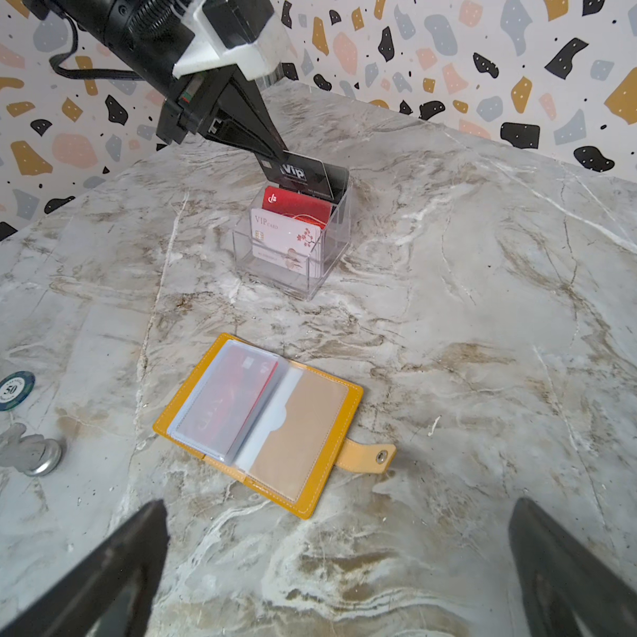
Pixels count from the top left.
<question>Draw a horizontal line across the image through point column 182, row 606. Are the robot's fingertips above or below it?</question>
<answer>In the image, the robot's fingertips are above point column 182, row 606.</answer>
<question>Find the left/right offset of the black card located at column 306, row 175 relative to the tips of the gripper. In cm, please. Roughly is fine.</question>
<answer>From here, 3 centimeters to the left.</answer>
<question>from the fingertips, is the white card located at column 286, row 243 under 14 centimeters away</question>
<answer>no</answer>
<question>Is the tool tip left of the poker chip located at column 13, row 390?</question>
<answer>no</answer>
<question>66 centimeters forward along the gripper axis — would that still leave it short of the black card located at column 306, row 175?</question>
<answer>no</answer>
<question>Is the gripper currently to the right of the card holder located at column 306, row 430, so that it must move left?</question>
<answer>yes</answer>
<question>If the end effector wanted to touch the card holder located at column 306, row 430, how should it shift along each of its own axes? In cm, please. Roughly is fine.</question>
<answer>Shift 2 centimeters to the left, 12 centimeters down and 16 centimeters forward.</answer>
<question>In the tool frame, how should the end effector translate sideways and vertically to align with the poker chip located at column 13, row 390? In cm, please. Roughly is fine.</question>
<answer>The alignment correction needed for the poker chip located at column 13, row 390 in the tool frame is 32 centimeters to the left and 13 centimeters down.</answer>
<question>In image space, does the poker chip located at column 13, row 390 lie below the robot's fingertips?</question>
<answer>No.</answer>
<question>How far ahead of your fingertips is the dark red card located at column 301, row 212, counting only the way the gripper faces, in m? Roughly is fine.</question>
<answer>Approximately 0.33 meters.</answer>
